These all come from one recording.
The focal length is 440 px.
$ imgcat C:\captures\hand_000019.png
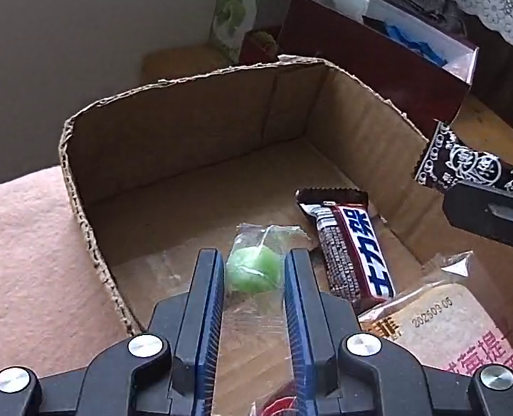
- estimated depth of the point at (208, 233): 23 centimeters
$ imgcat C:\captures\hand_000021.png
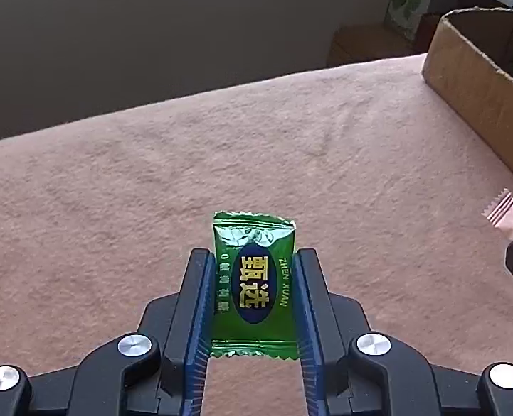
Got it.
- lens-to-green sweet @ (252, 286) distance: 12 centimeters
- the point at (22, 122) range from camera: 70 centimeters
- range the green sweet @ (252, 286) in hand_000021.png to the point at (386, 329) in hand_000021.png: 11 centimeters
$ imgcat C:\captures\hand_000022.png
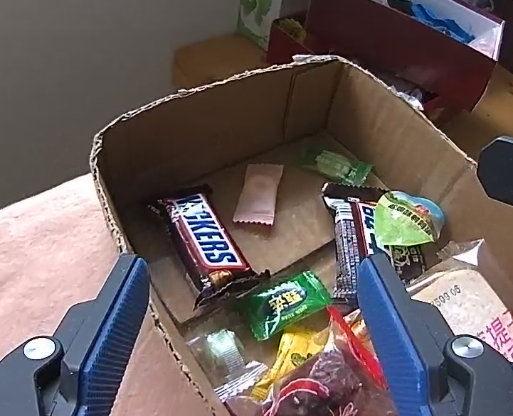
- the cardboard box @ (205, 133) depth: 24 centimeters
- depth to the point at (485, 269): 19 centimeters
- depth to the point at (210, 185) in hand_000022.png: 26 centimeters
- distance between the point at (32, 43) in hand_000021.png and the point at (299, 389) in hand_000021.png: 65 centimeters
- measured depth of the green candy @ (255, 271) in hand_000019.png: 12 centimeters
